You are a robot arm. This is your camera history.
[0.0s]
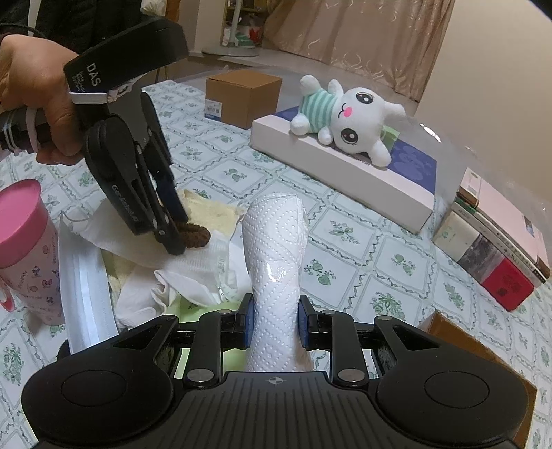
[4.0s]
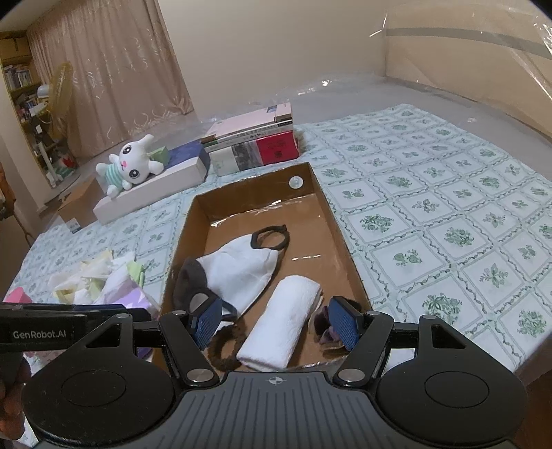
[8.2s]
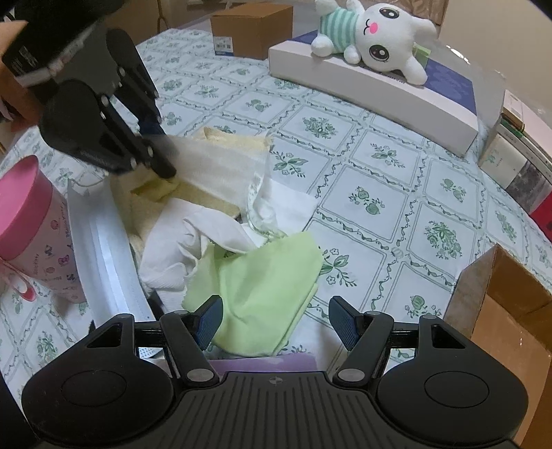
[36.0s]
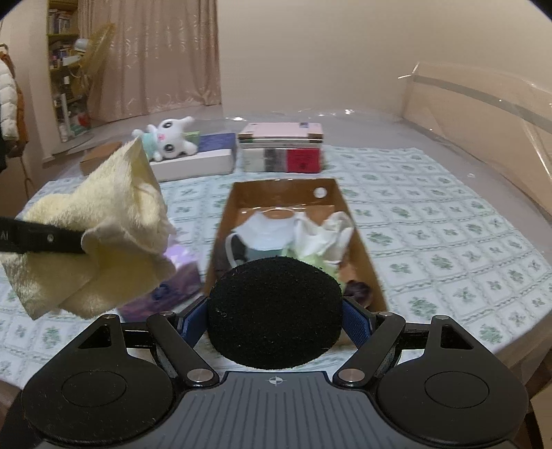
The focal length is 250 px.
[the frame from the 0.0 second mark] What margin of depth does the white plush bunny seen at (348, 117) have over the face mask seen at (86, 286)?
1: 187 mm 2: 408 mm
1: 187 mm
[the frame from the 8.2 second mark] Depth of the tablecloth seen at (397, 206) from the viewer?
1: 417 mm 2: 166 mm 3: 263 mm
3: 263 mm
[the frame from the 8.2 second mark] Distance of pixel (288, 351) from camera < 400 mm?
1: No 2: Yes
2: Yes
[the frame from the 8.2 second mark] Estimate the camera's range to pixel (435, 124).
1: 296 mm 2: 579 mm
1: 296 mm
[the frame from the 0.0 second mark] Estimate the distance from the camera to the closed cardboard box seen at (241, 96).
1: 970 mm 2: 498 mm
2: 498 mm
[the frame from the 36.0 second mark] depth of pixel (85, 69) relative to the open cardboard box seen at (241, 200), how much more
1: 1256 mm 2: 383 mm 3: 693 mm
3: 693 mm
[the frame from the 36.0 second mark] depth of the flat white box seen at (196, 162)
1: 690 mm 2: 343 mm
1: 690 mm
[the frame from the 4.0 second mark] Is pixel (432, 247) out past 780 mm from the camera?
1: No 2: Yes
1: No
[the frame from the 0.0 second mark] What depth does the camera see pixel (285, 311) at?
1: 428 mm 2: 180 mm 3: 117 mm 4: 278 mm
3: 117 mm
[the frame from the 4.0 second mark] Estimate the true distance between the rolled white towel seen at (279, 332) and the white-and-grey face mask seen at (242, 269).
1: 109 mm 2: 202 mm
1: 109 mm
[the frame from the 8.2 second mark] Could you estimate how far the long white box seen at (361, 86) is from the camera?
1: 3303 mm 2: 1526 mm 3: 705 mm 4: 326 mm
4: 326 mm
